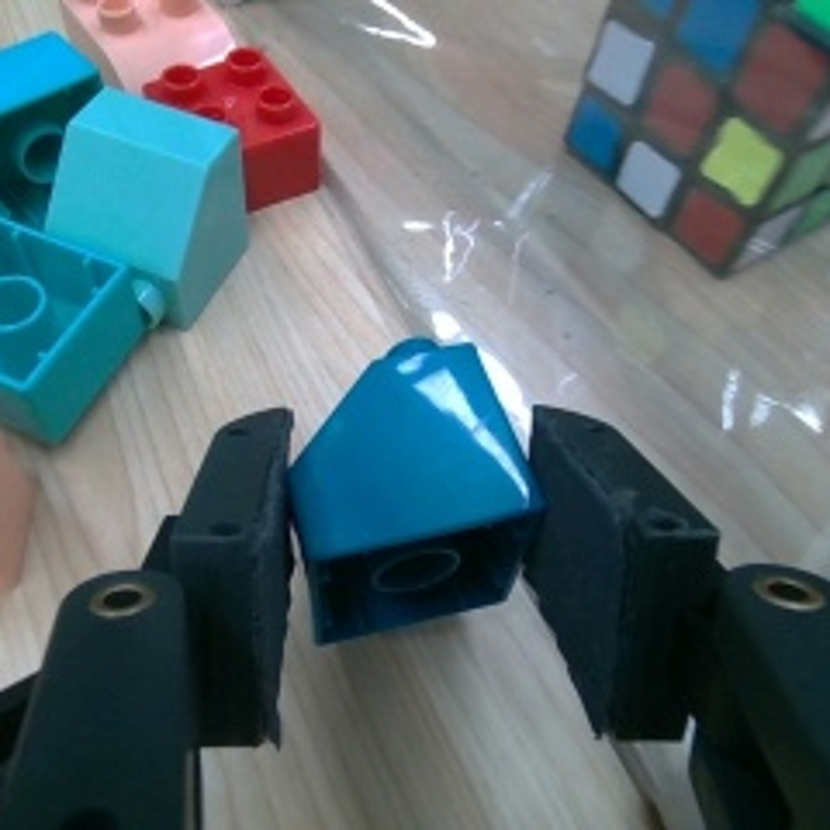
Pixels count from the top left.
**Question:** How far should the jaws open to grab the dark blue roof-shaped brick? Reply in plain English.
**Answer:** The dark blue roof-shaped brick is approximately 2.7 cm in width.

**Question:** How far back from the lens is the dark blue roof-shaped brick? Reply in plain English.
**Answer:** In camera coordinates, the dark blue roof-shaped brick has a depth of 8.4 cm.

